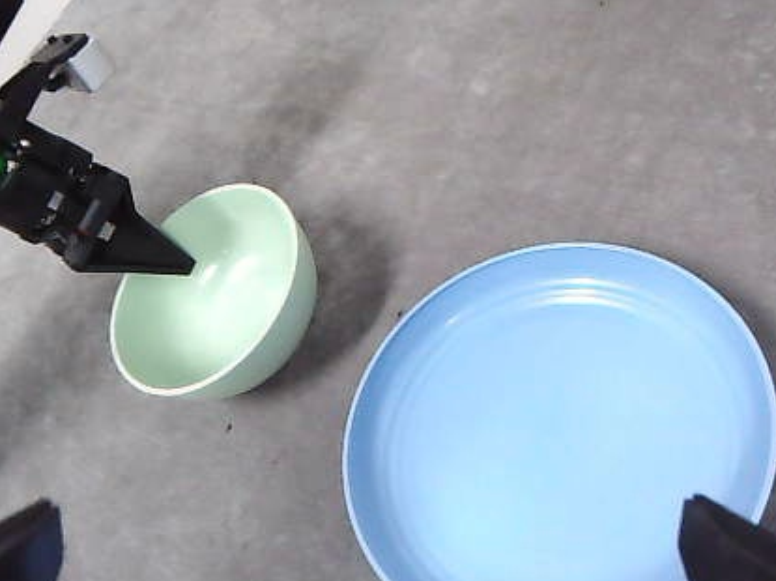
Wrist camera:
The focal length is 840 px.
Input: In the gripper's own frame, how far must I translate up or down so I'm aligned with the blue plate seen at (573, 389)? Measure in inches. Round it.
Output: down by 4
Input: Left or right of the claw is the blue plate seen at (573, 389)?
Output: right
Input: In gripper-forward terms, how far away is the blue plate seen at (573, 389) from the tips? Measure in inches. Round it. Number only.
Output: 10
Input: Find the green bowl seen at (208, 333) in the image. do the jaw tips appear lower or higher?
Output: lower
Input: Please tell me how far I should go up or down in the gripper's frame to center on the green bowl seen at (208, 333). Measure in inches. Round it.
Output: down by 5
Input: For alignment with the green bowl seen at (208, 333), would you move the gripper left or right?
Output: left
